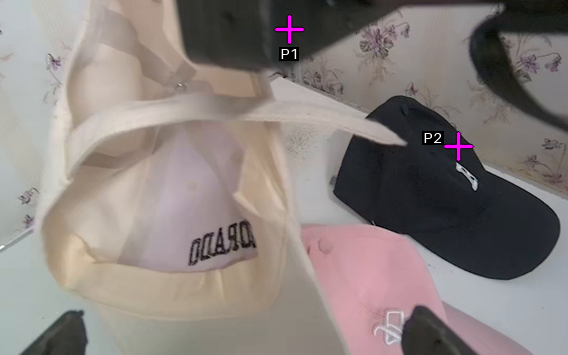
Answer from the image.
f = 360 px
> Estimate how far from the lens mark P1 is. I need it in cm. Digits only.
6.4
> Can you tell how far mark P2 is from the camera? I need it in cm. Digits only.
52.0
